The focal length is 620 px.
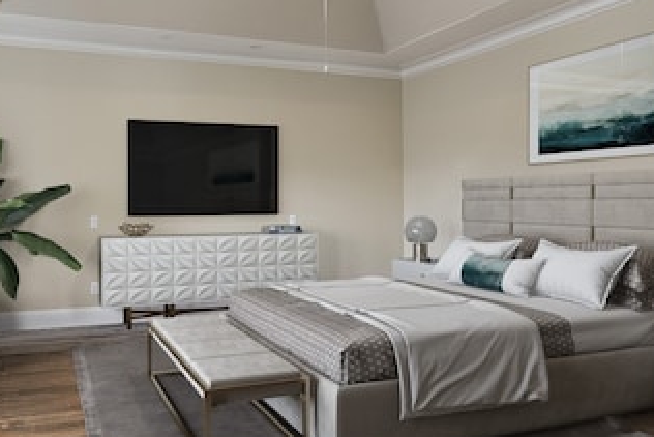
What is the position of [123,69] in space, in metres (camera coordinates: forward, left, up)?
(5.90, 1.99, 1.45)

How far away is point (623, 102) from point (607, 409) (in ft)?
7.30

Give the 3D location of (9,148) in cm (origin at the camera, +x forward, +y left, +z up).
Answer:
(545, 289, 64)

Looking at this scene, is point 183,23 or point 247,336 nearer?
point 247,336

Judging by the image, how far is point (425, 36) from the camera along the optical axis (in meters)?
5.79

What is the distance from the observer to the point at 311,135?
6.76 metres

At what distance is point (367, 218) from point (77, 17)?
12.0ft

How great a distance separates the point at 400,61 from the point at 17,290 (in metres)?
4.49

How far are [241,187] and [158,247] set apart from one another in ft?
3.72

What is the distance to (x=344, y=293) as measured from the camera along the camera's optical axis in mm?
4087

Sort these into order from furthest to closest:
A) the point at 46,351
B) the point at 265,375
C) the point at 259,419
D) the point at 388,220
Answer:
the point at 388,220
the point at 46,351
the point at 259,419
the point at 265,375

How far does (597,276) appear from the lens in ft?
12.8

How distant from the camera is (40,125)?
557 centimetres

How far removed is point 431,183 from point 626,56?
252cm

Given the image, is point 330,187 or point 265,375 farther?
point 330,187

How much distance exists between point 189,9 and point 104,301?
8.96 feet

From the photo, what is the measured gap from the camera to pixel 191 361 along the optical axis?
9.91ft

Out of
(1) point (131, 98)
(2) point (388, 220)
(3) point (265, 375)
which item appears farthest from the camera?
(2) point (388, 220)

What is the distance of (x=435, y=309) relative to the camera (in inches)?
138

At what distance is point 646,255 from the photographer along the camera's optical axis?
13.3 ft

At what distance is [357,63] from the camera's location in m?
6.78

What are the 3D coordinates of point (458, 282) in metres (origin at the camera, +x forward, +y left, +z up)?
(4.83, -0.98, -0.49)
